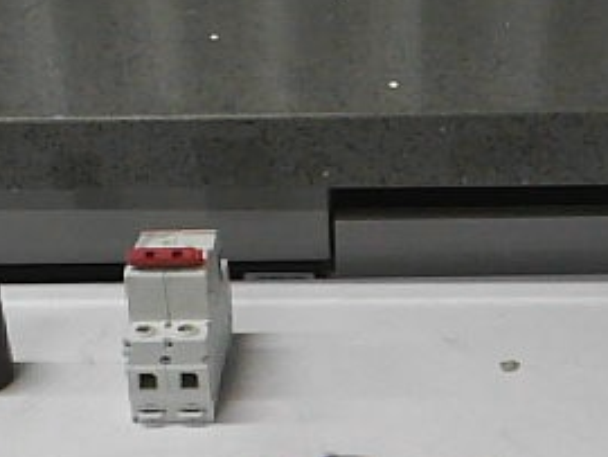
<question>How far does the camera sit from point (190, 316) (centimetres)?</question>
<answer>Roughly 46.5 centimetres from the viewpoint.</answer>
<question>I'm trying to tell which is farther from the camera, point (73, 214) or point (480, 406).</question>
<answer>Point (73, 214) is the farther one.</answer>
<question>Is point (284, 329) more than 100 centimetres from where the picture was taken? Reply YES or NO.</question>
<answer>NO</answer>
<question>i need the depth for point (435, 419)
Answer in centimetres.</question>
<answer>The depth is 46.7 centimetres.</answer>
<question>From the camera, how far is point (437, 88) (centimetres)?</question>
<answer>Around 56.6 centimetres.</answer>
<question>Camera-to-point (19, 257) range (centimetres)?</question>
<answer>Roughly 60.3 centimetres.</answer>
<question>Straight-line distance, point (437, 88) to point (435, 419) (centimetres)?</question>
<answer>Roughly 18.2 centimetres in a straight line.</answer>
